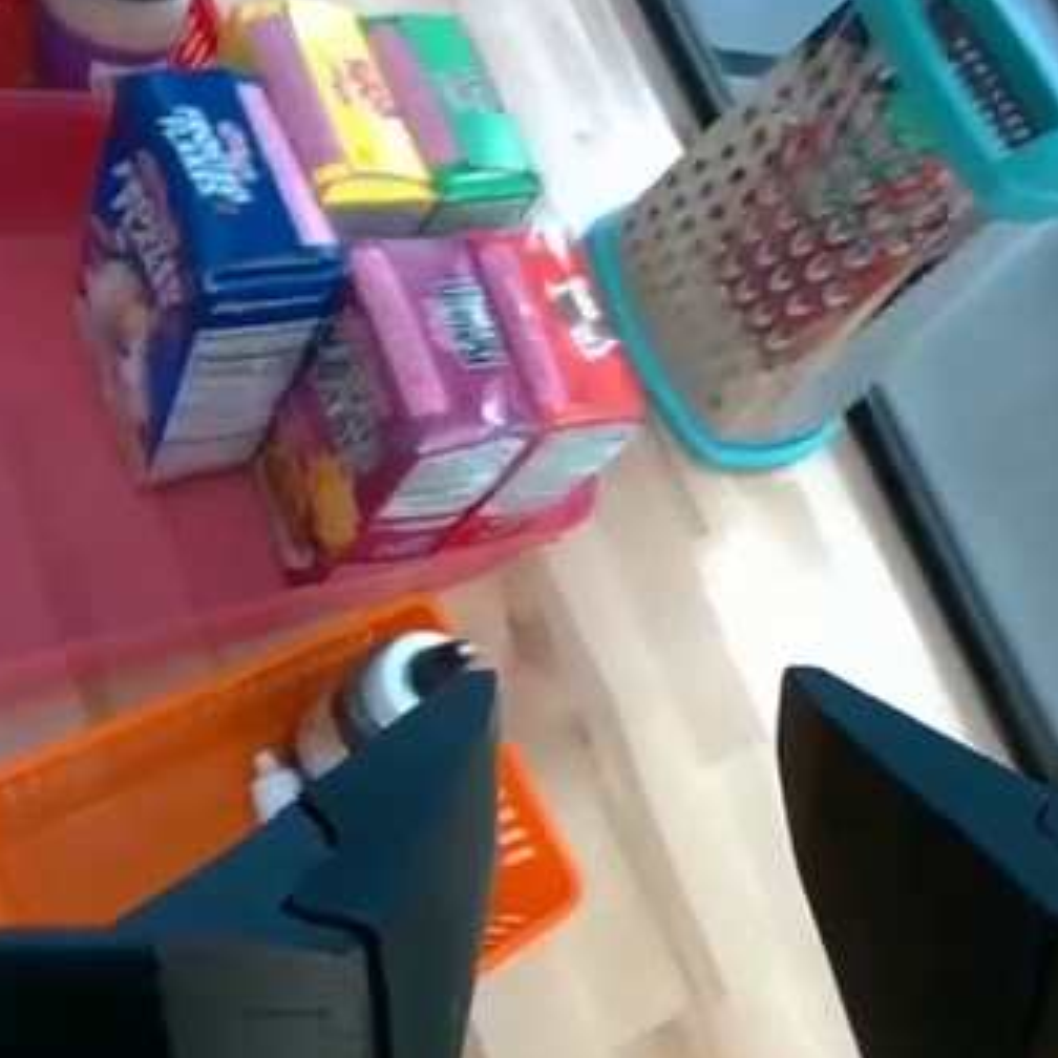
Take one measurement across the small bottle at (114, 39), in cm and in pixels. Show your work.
Real size ≈ 4.6 cm
Opposite edges: (36, 39), (174, 39)
Apparent size = 174 - 36 = 138 px
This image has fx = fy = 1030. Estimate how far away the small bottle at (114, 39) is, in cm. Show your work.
Distance from the camera = focal length · real size / apparent size = 1030 · 4.6 / 138 = 34.3 cm
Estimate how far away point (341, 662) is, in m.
0.332
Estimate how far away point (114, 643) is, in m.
0.305
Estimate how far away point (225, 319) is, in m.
0.281
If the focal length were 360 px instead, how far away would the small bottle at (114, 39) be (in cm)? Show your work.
Distance from the camera = focal length · real size / apparent size = 360 · 4.6 / 138 = 12.0 cm
